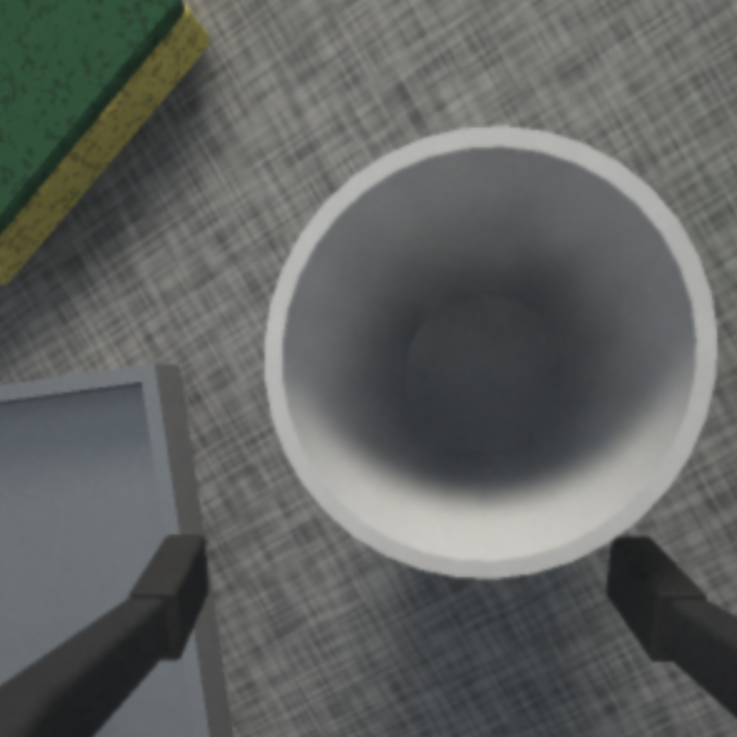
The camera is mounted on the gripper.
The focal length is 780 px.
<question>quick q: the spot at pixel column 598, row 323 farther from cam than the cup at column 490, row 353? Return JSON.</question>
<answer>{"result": false}</answer>
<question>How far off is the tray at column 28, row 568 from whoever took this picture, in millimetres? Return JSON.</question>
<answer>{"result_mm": 245}</answer>
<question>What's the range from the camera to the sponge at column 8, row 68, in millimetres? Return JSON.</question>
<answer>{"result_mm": 225}</answer>
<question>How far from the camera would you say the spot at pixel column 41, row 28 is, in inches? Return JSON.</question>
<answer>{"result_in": 8.8}</answer>
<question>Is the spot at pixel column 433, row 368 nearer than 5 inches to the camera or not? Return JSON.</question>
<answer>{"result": false}</answer>
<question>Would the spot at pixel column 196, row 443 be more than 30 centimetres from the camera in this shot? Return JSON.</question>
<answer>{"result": false}</answer>
